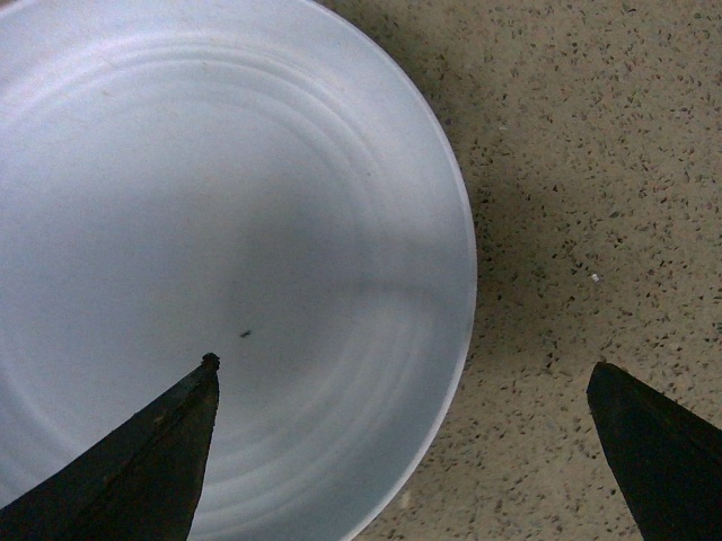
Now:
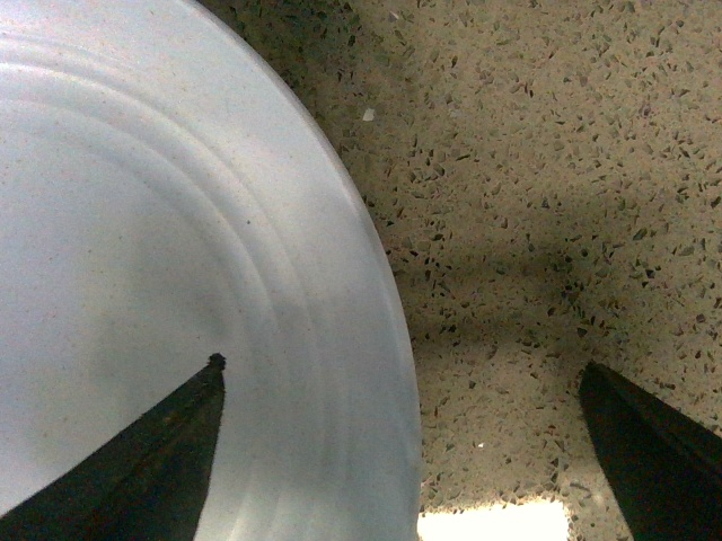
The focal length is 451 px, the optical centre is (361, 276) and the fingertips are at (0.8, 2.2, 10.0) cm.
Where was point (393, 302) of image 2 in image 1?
[470, 237]
